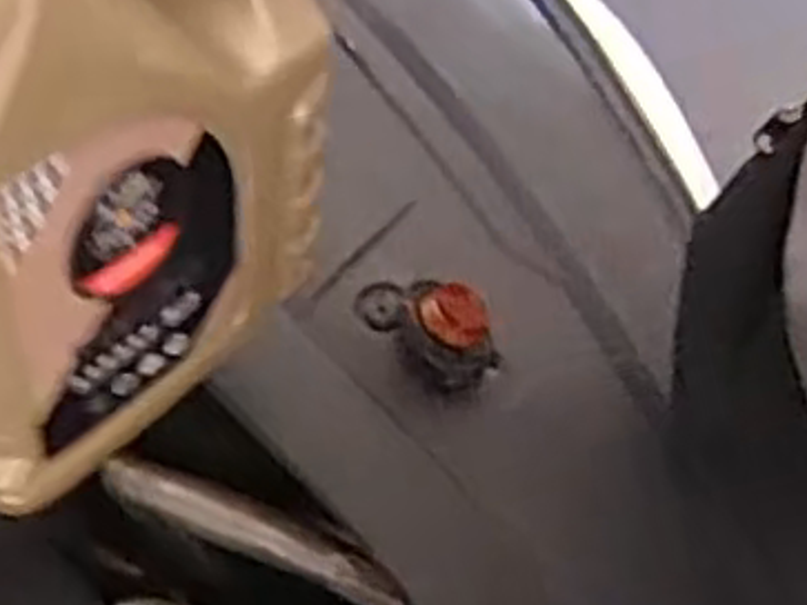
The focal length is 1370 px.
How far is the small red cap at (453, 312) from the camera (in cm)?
70.4
